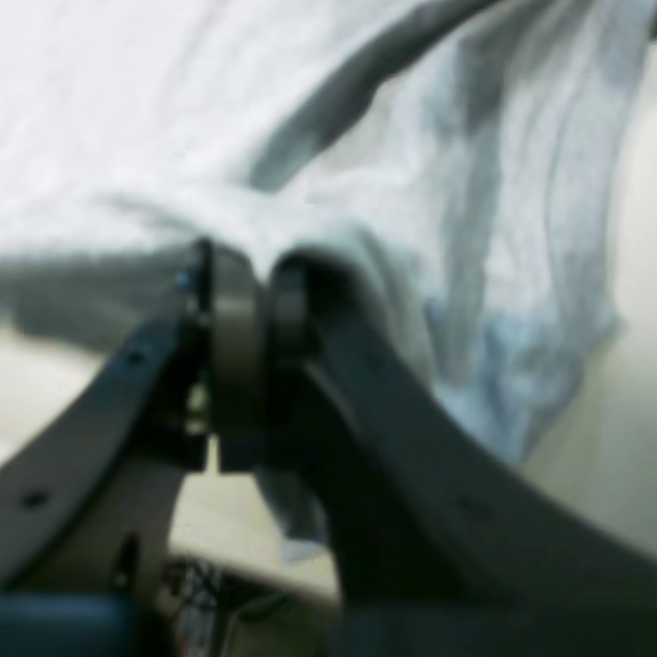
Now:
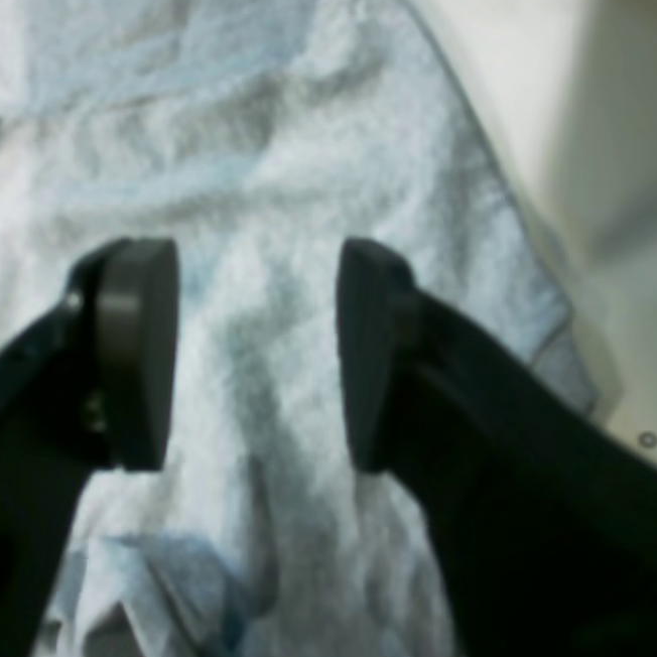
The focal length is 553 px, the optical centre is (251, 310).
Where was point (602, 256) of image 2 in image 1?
out of view
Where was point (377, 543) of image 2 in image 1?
[585, 344]
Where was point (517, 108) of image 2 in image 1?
out of view
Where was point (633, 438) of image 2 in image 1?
out of view
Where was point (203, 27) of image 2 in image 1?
out of view
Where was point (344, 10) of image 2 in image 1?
out of view
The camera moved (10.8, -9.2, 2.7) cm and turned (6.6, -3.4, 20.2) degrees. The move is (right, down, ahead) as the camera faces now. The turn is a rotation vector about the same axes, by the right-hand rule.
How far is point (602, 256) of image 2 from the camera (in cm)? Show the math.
Same point in image 1: out of view, so can't triangulate
Depth ≈ 17.8 cm
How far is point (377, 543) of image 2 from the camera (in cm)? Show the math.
Same point in image 1: (585, 344)
Lens distortion: small
Without the rotation = (585, 344) rotated by (-6.6, 3.4, -20.2) degrees = (633, 281)
Shift in y = 281 − 543 = -262 px
Pixels from centre = 281 − 310 = -29 px
Depth = (focal length × move down − pixels from centre × move ahead) / shift = (553 × (-9.2) − (-29) × 2.7) / (-262) = (-5087.6 − (-78.3)) / (-262) = -5009.3 / (-262) = 19.1 cm
